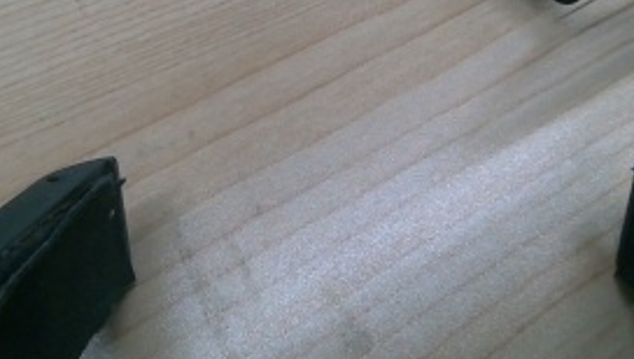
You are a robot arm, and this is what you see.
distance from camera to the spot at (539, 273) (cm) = 9.8
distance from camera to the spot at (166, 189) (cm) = 10.6
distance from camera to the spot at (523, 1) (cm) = 12.4
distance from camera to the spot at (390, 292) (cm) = 9.7
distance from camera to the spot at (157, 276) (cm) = 9.9
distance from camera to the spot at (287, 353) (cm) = 9.3
